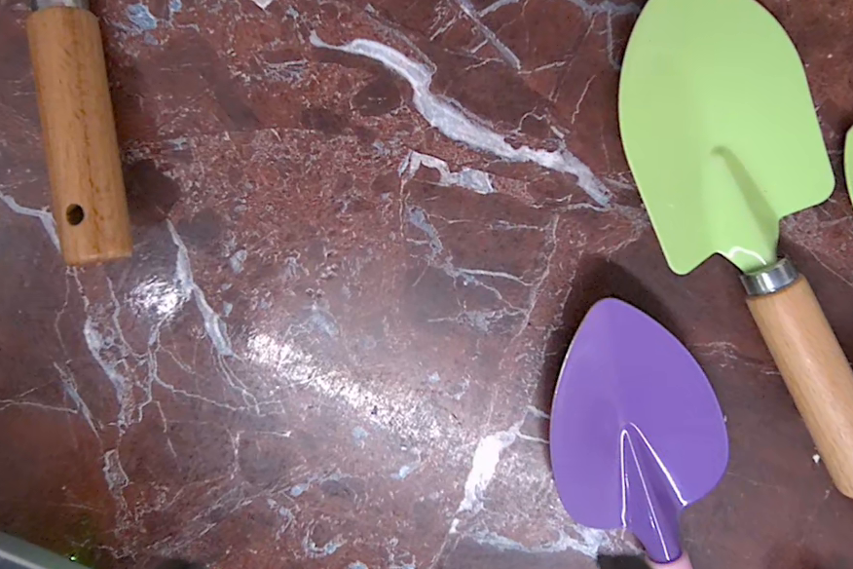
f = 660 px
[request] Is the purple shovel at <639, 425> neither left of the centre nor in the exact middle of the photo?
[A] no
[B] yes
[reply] B
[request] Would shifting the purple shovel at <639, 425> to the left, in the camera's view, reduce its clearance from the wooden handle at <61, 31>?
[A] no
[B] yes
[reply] B
